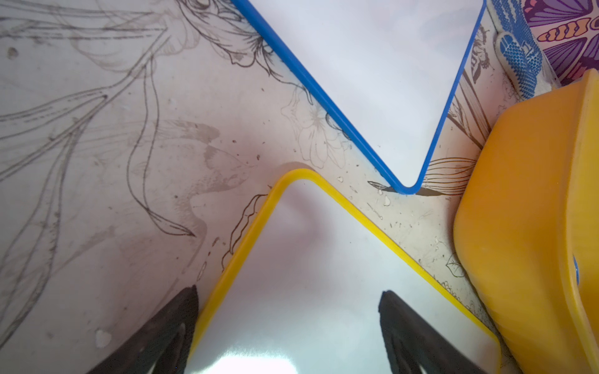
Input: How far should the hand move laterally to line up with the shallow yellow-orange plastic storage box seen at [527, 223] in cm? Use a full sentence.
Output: The lateral move that lines the hand up with the shallow yellow-orange plastic storage box is 16.3 centimetres right.
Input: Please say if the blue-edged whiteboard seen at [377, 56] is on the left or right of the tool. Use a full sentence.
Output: Relative to the gripper, the blue-edged whiteboard seen at [377, 56] is on the right.
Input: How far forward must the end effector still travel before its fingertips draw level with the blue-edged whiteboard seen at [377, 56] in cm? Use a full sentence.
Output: Depth-wise, along the approach, the blue-edged whiteboard seen at [377, 56] lies in front of the fingers by 12.0 centimetres.
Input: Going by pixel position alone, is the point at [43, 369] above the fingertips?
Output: No.
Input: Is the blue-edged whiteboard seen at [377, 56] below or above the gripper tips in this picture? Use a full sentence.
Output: The blue-edged whiteboard seen at [377, 56] appears above the gripper tips in the picture.
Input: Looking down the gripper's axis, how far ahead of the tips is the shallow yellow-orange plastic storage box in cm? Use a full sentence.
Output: Along the gripper's pointing direction, the shallow yellow-orange plastic storage box lies ahead of the fingertips by 5.4 centimetres.
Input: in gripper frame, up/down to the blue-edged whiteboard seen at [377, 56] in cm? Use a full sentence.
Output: In the end effector frame, the vertical misalignment between the approach axis and the blue-edged whiteboard seen at [377, 56] is 9.7 centimetres up.
